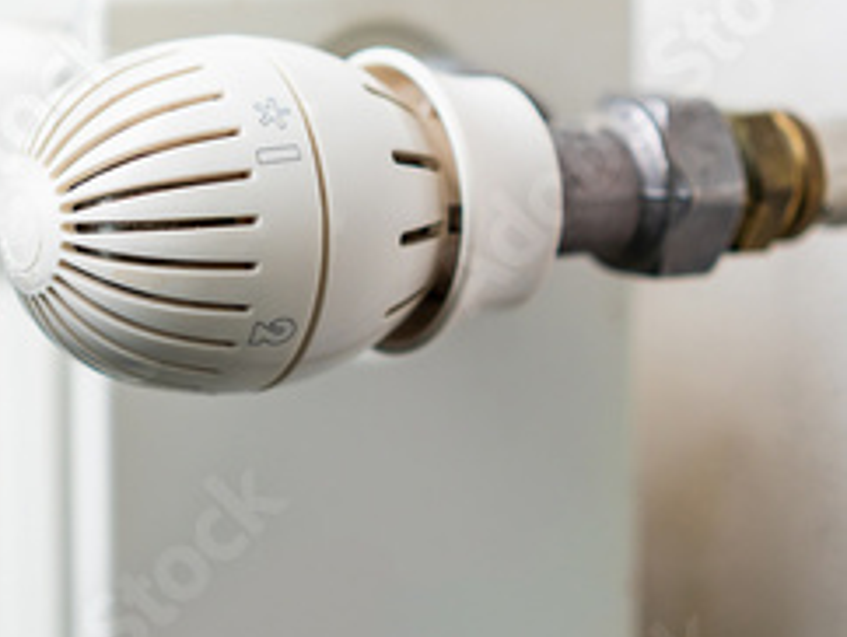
Weighing the white plastic valve knob at (278, 211) against the brass pipe fitting at (778, 180) for camera distance, the nearer is the white plastic valve knob.
Weighing the valve stem at (687, 183) against pixel (726, 624) for camera distance, the nearer is the valve stem at (687, 183).
Measured in 3D, the distance from the white plastic valve knob at (278, 211) to the brass pipe fitting at (778, 180) is 0.140 meters.
From where the picture was taken, pixel (152, 358) is about 0.502 meters away.
The distance separating pixel (460, 103) and the valve stem at (687, 183) is roughly 0.056 meters.
The camera is separated from pixel (131, 299) by 0.496 meters.
The depth of pixel (460, 103) is 0.539 meters.
